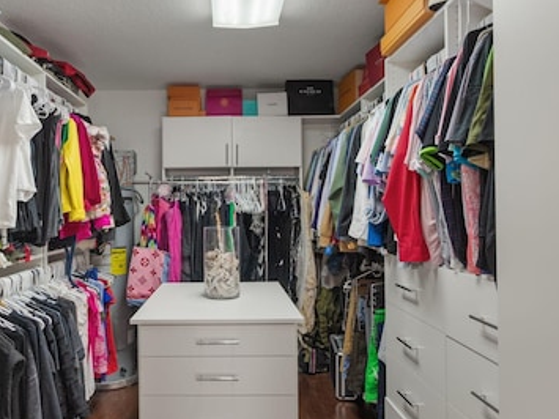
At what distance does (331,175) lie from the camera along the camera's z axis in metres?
2.96

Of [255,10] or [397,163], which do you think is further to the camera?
[255,10]

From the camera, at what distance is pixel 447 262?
5.48 feet

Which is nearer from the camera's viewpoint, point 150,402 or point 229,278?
point 150,402

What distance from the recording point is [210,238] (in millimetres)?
2026

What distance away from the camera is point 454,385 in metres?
1.72

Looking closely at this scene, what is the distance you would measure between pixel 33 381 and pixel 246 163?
7.82 ft

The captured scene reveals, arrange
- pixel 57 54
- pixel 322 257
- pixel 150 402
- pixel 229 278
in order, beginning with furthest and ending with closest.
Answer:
pixel 322 257 > pixel 57 54 > pixel 229 278 > pixel 150 402

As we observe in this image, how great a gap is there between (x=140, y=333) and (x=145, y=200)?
2315 mm

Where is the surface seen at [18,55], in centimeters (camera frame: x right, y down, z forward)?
(-131, -77, 207)

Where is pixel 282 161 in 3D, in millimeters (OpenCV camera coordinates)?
(5, -400, 3722)

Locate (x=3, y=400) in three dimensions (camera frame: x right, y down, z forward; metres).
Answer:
(-1.04, 0.73, 1.55)

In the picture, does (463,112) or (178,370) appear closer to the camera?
(463,112)

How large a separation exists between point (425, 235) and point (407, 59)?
1059 millimetres

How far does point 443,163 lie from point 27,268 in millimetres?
2180

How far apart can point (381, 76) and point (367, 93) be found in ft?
0.50

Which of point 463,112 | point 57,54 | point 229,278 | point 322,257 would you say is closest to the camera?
point 463,112

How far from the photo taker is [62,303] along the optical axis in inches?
82.7

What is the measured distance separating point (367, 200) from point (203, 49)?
1564 millimetres

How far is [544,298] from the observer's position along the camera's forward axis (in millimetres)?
997

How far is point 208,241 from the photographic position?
6.70 feet

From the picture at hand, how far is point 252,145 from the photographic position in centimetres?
368

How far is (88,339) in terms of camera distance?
96.3 inches
